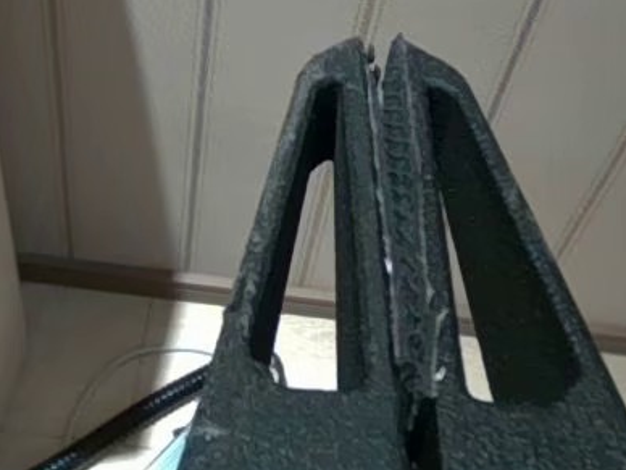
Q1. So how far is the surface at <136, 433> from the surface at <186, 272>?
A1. The distance is about 16.4 cm.

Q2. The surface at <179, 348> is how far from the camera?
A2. 110.2 cm from the camera.

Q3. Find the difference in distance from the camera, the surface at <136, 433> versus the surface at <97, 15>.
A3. Looks like 29.4 cm.

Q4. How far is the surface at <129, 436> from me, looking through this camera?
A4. The camera is 104.1 cm from the surface at <129, 436>.

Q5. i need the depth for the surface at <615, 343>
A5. Roughly 109.9 cm from the viewpoint.

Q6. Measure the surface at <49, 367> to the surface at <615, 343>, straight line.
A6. Best guess: 58.2 cm.

